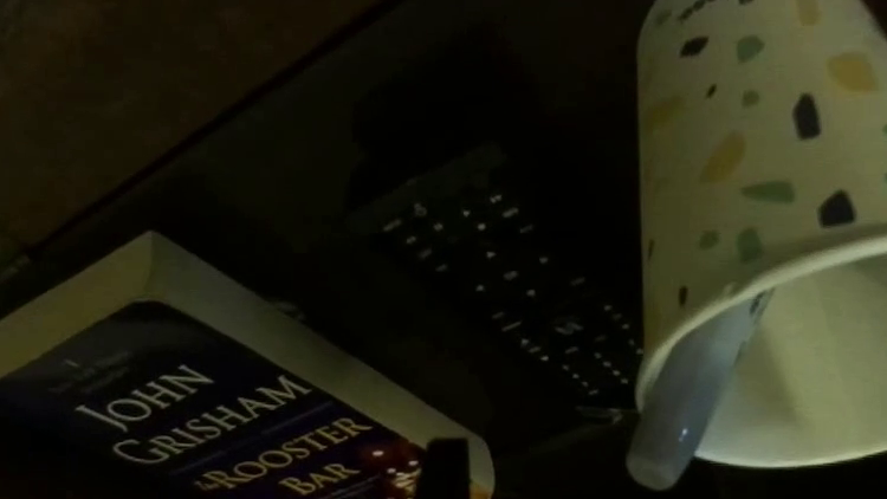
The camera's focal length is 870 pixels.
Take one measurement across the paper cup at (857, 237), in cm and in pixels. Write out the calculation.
Real size ≈ 10.9 cm
Edge pixels: (852, 460), (863, 2)
Size in pixels = √((863 − 852)² + (460 − 2)²) = 458 px
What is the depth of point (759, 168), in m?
0.17
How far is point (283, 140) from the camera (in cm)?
26.3
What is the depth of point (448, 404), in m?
0.39
